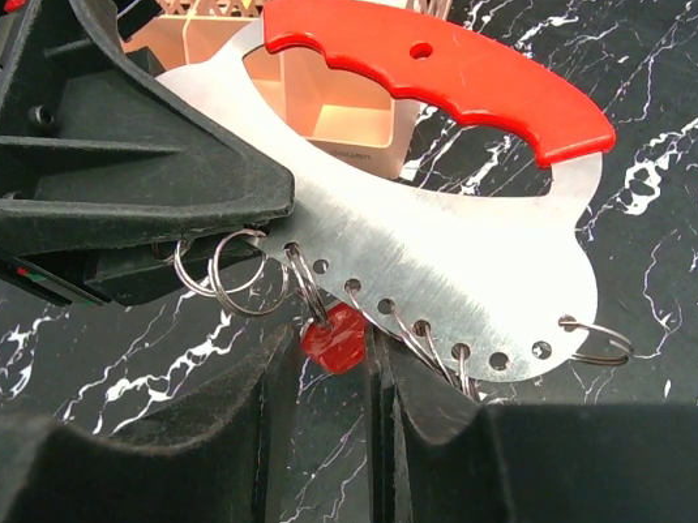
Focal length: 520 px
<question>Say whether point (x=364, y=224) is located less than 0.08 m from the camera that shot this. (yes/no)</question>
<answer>no</answer>
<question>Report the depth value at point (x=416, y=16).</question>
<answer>0.153 m</answer>
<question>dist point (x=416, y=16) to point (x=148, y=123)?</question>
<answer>0.084 m</answer>
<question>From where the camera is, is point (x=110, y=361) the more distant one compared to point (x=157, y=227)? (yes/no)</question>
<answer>yes</answer>
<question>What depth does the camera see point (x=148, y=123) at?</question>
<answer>0.145 m</answer>
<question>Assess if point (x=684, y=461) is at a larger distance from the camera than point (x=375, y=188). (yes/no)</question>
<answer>no</answer>
